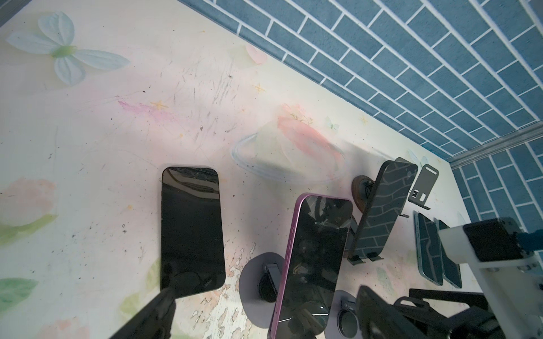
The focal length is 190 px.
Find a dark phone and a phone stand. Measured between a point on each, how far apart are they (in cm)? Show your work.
Dark phone: pixel (427, 238), depth ≈ 46.1 cm
Phone stand: pixel (261, 274), depth ≈ 26.4 cm
Gap in the image plane ≈ 40.0 cm
Depth gap = 46.1 − 26.4 = 19.7 cm
Distance = √(gap in the image plane² + depth gap²) = √(40.0² + 19.7²) = 44.6 cm
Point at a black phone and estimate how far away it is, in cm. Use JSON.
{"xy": [193, 269], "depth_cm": 22.6}
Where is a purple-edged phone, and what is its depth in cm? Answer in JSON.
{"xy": [321, 218], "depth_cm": 18.4}
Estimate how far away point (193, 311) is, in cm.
21.7
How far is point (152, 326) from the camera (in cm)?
7.3
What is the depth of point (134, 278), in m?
0.204
